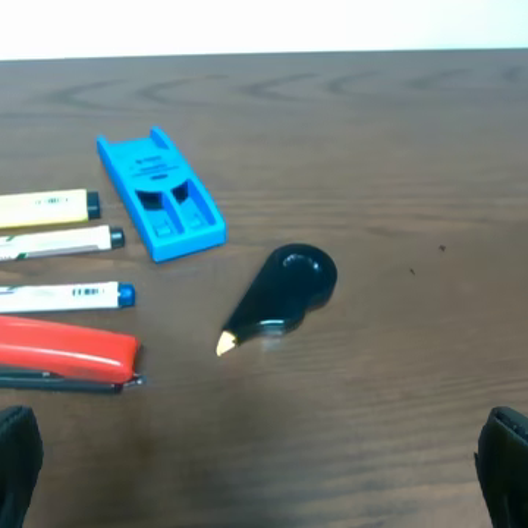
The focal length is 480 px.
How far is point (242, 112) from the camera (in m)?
0.47
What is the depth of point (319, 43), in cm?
60.5
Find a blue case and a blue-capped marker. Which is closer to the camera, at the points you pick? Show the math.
Blue case: pixel (166, 197), depth ≈ 33.2 cm
Blue-capped marker: pixel (97, 295), depth ≈ 27.8 cm
Comparison: 27.8 < 33.2
Answer: blue-capped marker
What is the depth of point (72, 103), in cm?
46.5
